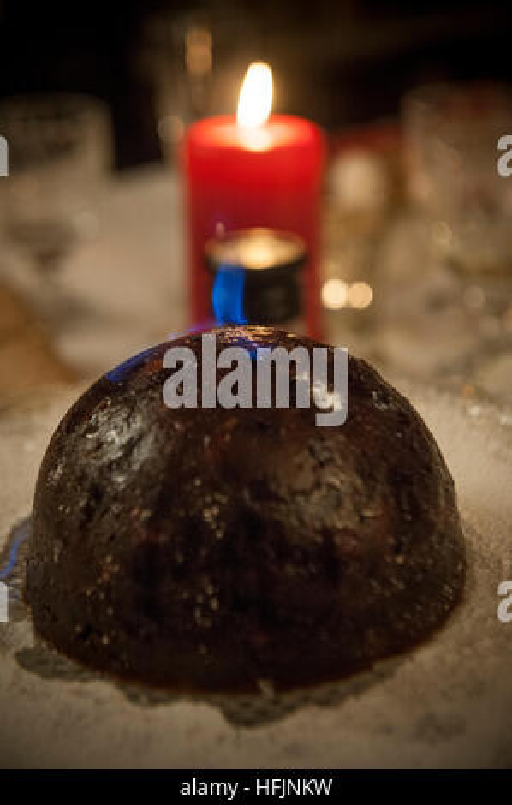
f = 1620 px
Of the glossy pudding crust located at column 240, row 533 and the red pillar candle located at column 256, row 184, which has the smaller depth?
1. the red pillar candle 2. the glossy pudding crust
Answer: 2. the glossy pudding crust
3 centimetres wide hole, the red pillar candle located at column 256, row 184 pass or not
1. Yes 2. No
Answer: 2. No
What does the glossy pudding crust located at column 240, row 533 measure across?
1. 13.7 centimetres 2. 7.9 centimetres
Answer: 1. 13.7 centimetres
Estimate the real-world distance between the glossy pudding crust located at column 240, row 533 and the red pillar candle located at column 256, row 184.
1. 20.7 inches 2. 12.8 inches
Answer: 2. 12.8 inches
